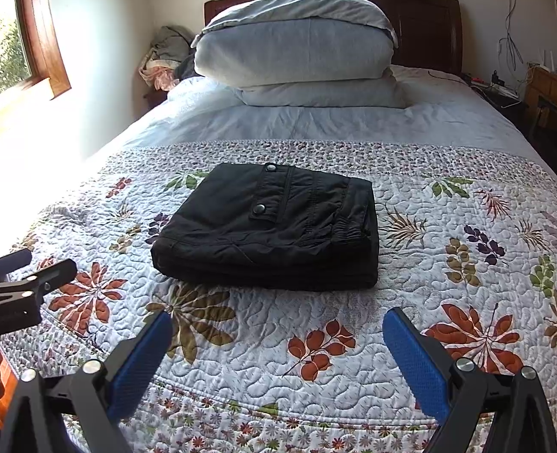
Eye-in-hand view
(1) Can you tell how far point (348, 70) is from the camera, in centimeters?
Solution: 73.4 cm
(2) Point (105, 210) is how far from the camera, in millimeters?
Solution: 551 mm
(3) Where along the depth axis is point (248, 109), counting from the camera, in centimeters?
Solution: 91.4 cm
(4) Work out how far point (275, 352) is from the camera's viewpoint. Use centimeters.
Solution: 27.8 cm
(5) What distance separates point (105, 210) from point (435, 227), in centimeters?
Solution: 70.7 cm
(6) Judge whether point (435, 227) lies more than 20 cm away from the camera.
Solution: yes
